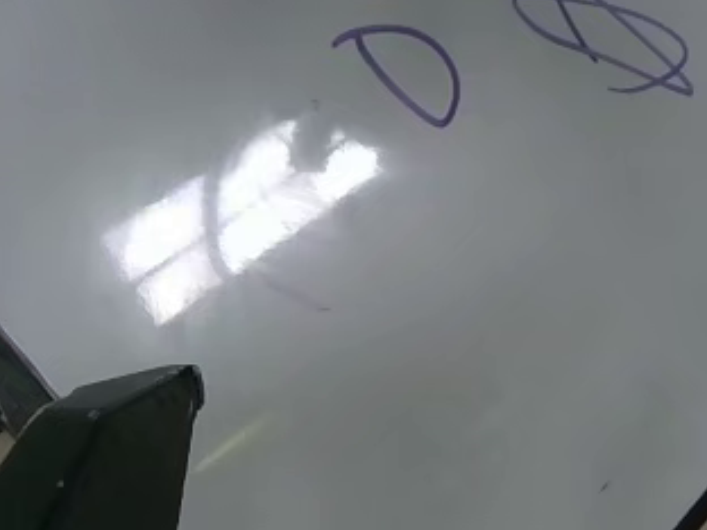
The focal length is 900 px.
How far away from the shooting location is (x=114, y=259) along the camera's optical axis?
15.7 cm

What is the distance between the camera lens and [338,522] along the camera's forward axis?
15.9 cm

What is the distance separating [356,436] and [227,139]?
60 mm

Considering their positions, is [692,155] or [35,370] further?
[692,155]

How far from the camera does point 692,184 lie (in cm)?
20.8

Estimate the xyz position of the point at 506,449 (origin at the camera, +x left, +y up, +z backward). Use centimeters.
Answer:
(-3.0, -3.7, -17.4)

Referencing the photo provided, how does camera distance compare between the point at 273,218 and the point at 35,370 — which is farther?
the point at 273,218

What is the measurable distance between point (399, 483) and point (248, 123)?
0.074 meters

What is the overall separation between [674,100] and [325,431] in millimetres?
120

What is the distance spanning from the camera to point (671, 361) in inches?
7.57

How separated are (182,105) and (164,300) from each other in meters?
0.037

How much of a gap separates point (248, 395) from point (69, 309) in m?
0.033

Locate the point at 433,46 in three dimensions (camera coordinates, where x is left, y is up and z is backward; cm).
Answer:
(-1.7, 4.6, -19.2)

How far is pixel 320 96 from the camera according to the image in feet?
0.588

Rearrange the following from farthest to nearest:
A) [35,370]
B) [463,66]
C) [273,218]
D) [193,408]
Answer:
[463,66]
[273,218]
[35,370]
[193,408]

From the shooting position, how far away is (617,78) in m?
0.208

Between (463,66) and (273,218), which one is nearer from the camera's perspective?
(273,218)

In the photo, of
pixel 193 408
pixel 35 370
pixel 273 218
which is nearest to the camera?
pixel 193 408

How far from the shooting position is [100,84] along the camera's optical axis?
16.4 cm

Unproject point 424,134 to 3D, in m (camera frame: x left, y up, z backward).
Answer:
(-0.015, 0.027, -0.186)

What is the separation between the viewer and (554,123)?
0.198 meters

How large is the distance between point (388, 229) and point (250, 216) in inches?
1.08

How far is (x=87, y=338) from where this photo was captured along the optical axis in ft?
0.500
